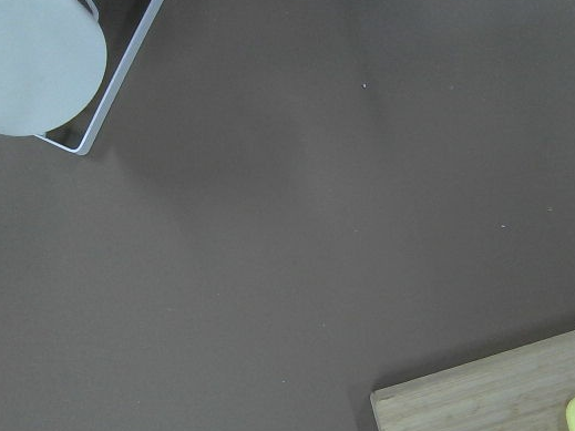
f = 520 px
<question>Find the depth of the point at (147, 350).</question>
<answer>33.5 centimeters or so.</answer>
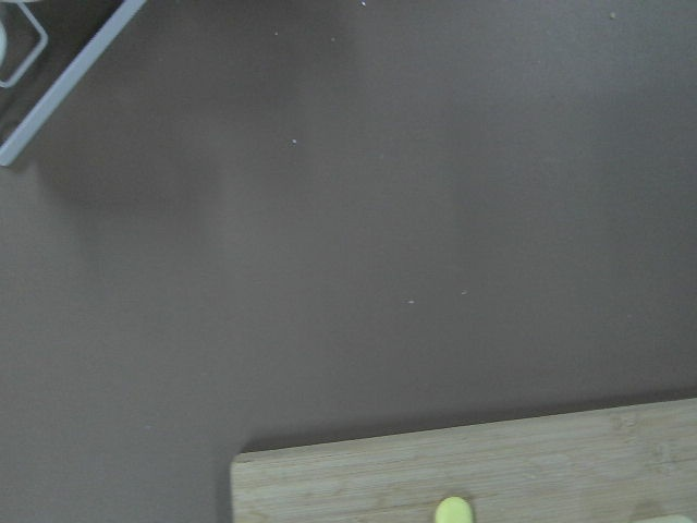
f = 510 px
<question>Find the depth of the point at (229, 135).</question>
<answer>33.9 centimeters or so.</answer>
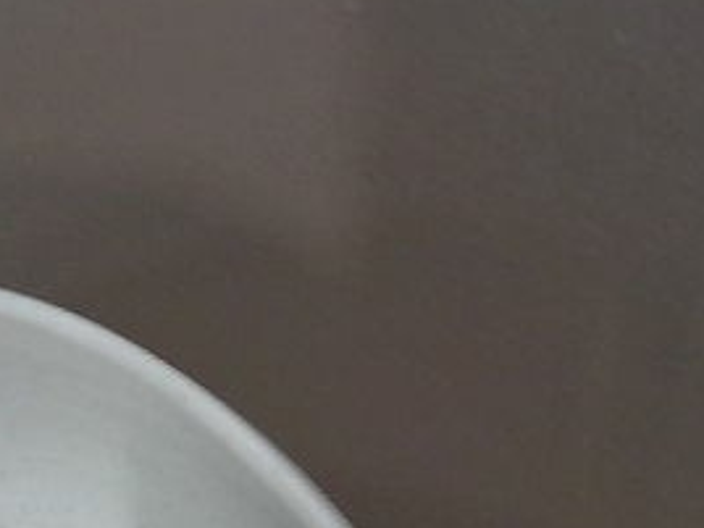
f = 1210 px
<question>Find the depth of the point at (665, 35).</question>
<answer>18.4 centimeters or so.</answer>
